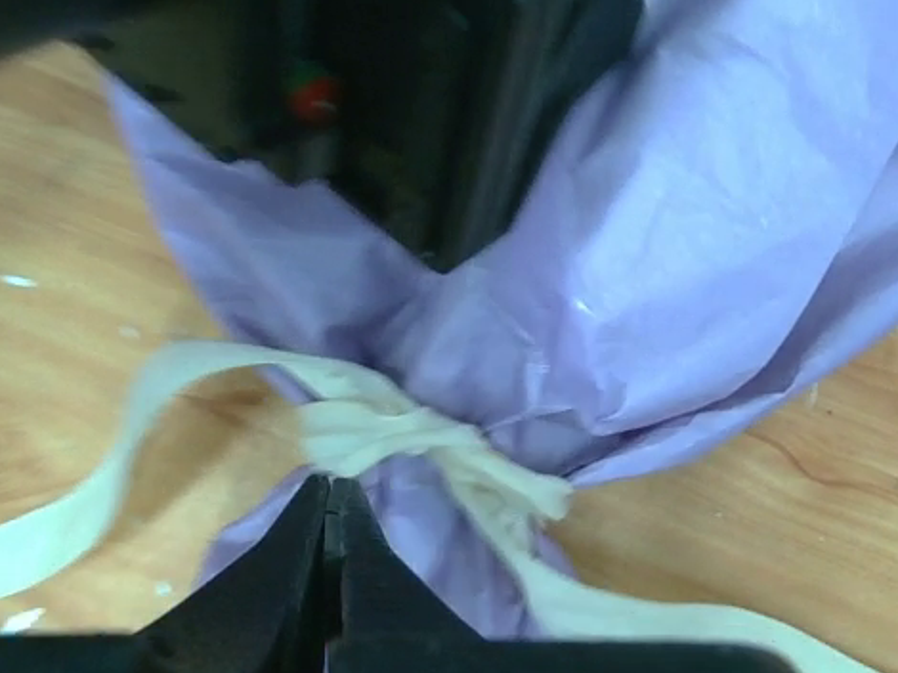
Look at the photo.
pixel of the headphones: not found
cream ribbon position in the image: (407,440)
